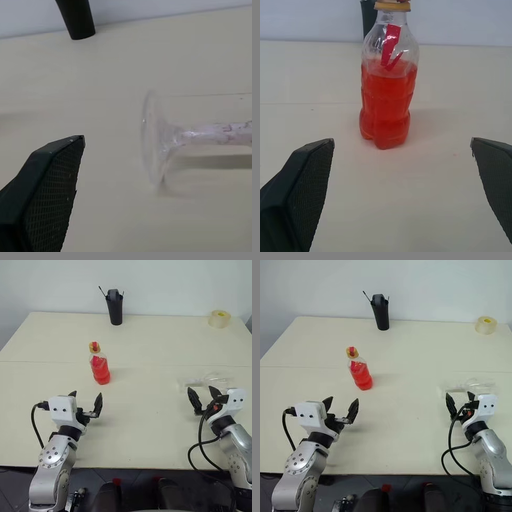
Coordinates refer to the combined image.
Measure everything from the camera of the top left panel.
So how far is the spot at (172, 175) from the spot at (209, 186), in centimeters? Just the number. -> 3.0
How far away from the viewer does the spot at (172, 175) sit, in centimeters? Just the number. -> 20.0
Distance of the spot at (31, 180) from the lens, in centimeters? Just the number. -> 6.7
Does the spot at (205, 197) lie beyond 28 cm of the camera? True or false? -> false
